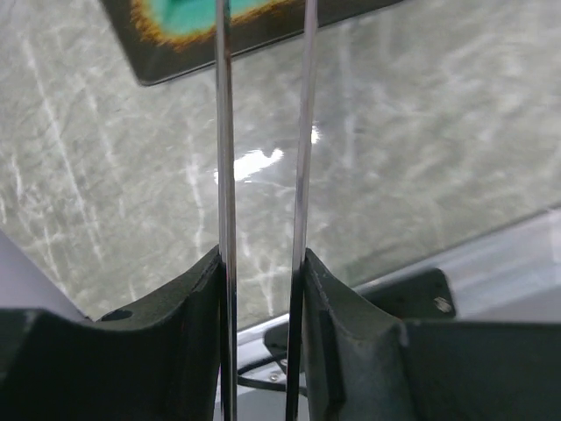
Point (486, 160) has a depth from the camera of 11in.
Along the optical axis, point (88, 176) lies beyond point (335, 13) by 3in.
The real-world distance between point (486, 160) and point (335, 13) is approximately 7in.
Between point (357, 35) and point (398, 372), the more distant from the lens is point (357, 35).
